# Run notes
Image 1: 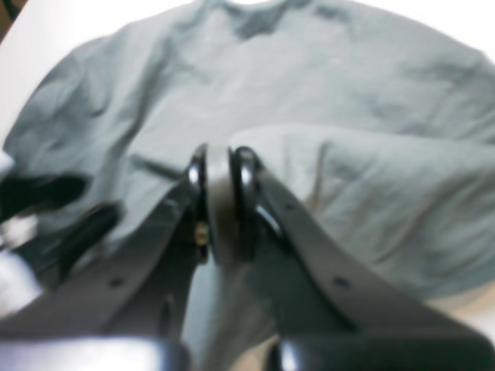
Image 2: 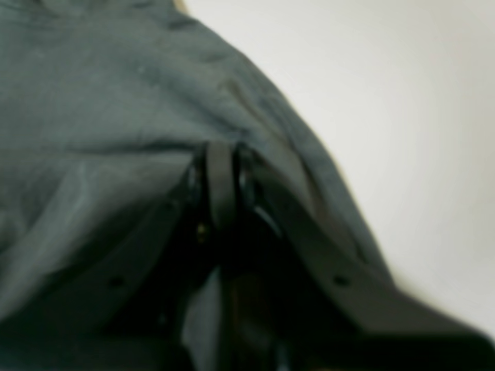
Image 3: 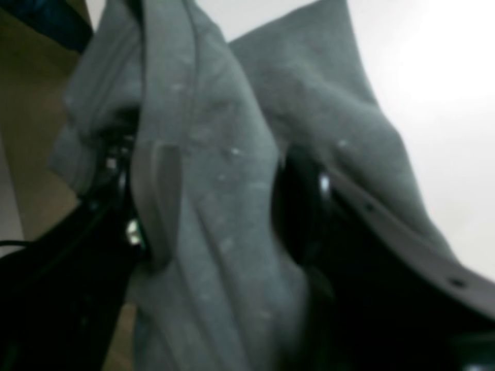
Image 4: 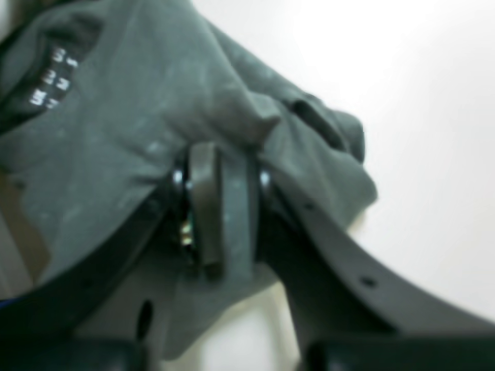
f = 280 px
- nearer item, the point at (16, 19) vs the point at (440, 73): The point at (440, 73)
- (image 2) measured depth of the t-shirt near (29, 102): 13 cm
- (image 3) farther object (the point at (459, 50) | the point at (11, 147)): The point at (11, 147)
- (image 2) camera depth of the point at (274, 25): 13 cm
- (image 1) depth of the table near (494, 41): 22 cm
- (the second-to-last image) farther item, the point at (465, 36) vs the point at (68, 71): The point at (68, 71)
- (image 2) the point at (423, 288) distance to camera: 11 cm
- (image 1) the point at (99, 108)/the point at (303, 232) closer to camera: The point at (303, 232)
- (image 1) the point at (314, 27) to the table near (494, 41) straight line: 13 cm
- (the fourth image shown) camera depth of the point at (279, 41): 15 cm
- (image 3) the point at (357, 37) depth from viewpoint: 13 cm
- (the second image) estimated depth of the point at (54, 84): 13 cm
